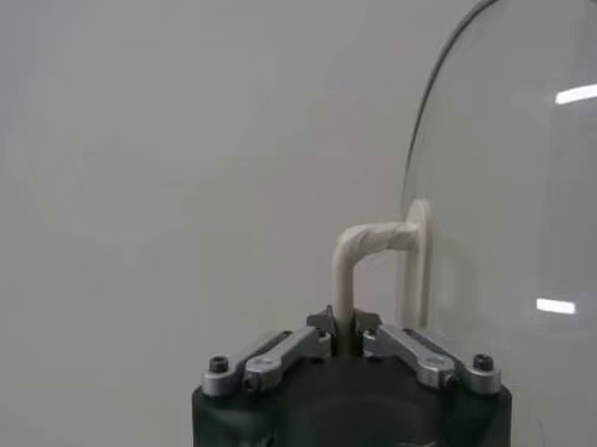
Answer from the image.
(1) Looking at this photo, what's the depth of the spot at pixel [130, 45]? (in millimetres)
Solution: 523 millimetres
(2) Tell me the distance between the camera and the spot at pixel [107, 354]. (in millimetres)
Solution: 522 millimetres
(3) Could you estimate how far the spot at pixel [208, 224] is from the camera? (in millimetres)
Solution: 508 millimetres
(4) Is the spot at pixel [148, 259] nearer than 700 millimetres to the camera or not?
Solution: yep
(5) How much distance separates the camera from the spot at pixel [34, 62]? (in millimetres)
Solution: 544 millimetres
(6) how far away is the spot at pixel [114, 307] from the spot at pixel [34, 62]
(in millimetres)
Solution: 342 millimetres
